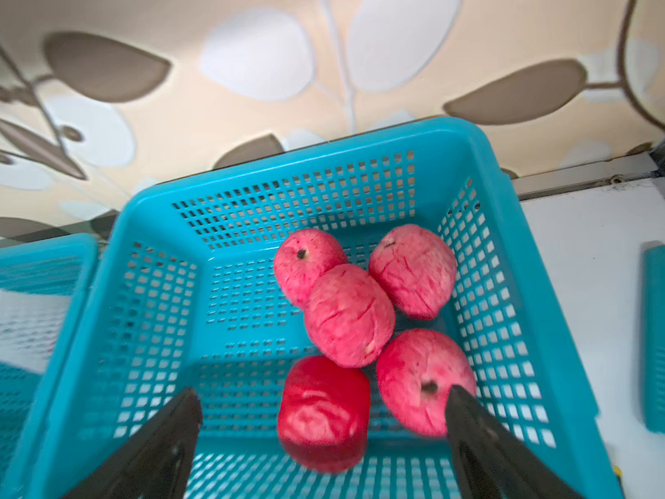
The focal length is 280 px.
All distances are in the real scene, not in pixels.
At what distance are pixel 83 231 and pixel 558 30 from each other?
52.6cm

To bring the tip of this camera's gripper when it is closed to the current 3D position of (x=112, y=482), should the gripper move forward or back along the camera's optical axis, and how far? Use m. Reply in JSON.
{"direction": "back", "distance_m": 0.037}

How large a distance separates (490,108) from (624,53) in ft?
0.289

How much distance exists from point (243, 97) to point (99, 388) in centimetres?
25.4

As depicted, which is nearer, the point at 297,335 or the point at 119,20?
the point at 119,20

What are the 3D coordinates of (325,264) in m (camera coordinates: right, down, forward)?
(-0.006, 0.012, 0.246)

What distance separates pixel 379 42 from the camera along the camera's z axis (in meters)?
0.194

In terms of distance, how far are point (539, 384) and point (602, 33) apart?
22.7 centimetres

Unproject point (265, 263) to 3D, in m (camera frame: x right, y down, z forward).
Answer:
(-0.081, 0.015, 0.335)

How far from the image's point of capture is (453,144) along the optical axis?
0.757 feet

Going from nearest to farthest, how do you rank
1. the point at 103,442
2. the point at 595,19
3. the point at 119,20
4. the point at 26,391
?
the point at 119,20, the point at 595,19, the point at 103,442, the point at 26,391

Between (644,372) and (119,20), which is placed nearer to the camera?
(119,20)

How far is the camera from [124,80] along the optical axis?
195 mm

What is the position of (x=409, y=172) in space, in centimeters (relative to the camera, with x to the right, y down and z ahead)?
(7.0, -6.6, 26.1)

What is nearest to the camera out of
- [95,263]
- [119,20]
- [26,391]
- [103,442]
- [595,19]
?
[119,20]

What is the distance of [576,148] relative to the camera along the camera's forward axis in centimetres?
29.7

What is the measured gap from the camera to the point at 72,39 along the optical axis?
170 millimetres

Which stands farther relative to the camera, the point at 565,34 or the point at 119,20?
the point at 565,34

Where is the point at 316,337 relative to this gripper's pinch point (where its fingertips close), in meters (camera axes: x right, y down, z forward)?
(-0.007, 0.012, 0.113)

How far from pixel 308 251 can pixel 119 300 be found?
0.600ft

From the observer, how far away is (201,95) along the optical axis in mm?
213

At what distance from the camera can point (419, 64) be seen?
210mm

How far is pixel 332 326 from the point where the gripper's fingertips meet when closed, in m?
0.106

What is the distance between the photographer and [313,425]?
195 millimetres

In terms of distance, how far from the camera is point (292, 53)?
0.193m

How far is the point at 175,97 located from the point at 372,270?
8.08 inches

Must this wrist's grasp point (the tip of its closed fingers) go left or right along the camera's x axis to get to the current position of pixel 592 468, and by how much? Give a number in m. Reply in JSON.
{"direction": "right", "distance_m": 0.124}
